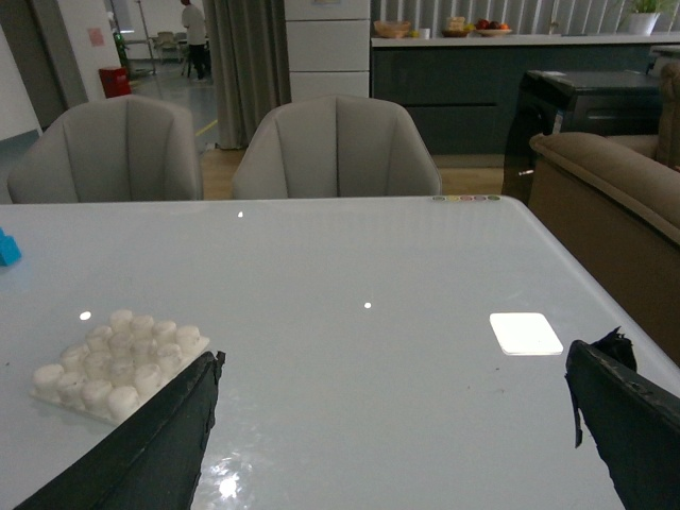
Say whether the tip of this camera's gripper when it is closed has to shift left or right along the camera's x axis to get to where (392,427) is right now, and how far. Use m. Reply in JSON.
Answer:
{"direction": "right", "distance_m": 0.041}

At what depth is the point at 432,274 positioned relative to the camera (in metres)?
0.64

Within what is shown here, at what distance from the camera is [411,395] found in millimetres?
431

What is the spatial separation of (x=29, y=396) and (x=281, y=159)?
71.9cm

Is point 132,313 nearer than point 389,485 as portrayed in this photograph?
No

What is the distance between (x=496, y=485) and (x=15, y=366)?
0.51 metres

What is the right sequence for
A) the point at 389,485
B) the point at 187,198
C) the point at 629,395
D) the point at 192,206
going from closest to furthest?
the point at 629,395 → the point at 389,485 → the point at 192,206 → the point at 187,198

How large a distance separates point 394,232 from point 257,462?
48.6 cm

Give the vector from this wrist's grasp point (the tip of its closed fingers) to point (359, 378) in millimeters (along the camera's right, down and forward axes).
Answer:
(13, 104, 352)

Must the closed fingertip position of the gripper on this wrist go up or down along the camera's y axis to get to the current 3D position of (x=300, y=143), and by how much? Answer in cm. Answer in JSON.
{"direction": "up", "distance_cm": 30.1}

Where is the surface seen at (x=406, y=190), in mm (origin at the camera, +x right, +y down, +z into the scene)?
(151, -159, 967)

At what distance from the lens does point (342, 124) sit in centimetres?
101.6

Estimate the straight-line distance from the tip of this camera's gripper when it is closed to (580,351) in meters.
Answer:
0.05

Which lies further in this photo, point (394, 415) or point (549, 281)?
point (549, 281)

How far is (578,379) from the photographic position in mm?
95

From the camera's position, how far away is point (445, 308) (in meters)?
0.56

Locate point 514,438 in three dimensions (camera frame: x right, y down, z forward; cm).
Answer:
(15.9, 16.3, 38.3)

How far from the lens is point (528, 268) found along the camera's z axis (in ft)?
2.11

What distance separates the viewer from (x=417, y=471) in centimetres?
35.9

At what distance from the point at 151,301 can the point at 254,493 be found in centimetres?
33.8

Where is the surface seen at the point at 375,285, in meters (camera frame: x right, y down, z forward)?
(0.051, 0.036, 0.612)

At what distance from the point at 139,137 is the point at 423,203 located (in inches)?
28.20

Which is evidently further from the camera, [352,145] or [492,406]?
[352,145]

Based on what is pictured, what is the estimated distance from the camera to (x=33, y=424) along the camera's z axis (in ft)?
1.31

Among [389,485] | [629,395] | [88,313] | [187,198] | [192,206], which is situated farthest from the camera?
[187,198]

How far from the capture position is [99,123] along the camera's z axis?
104.9 cm

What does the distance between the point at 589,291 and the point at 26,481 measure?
0.67m
